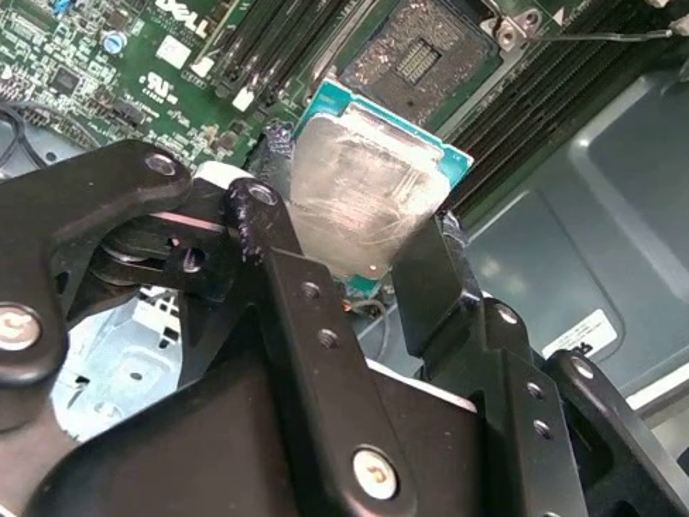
Prompt: In this picture, how far from the camera is the spot at pixel x=686, y=245?
Response: roughly 21.6 cm

Prompt: Find the depth of the spot at pixel x=459, y=164.
Response: roughly 14.5 cm

Prompt: Who's farther from the camera here, the spot at pixel x=514, y=407 or the spot at pixel x=438, y=219?
Response: the spot at pixel x=438, y=219

Prompt: i need the depth for the spot at pixel x=353, y=416
Response: roughly 6.9 cm

Prompt: Which is nearer to us in this shot, the spot at pixel x=578, y=132 or the spot at pixel x=78, y=19?
Response: the spot at pixel x=78, y=19

Prompt: Checking: how far is the spot at pixel x=78, y=19 from the spot at pixel x=353, y=416?
Response: roughly 25.3 cm

Prompt: Taking depth into account, what's the distance between the spot at pixel x=686, y=245 and the spot at pixel x=459, y=164?
Response: roughly 12.3 cm

